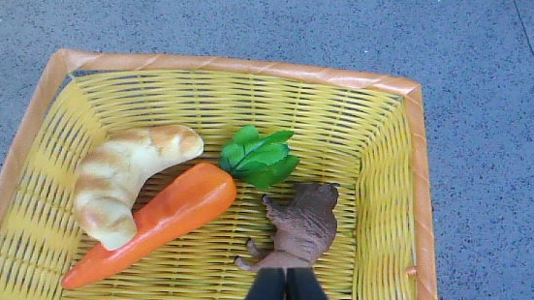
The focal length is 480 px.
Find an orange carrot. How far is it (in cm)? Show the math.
Position in the image: (203, 193)
Opposite edges: (62, 286), (230, 174)
Size in the image = √((230 - 62)² + (286 - 174)²) = 202 px
Real size ≈ 14.4 cm
Distance from the camera = focal length × real size / size in the image = 480 × 14.4 / 202 = 34.2 cm
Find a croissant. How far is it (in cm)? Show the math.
Position in the image: (111, 174)
Opposite edges: (83, 228), (167, 125)
Size in the image = √((167 - 83)² + (228 - 125)²) = 133 px
Real size ≈ 10.2 cm
Distance from the camera = focal length × real size / size in the image = 480 × 10.2 / 133 = 36.8 cm
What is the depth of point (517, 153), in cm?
42.8
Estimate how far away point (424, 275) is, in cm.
31.1
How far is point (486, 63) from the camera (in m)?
0.467
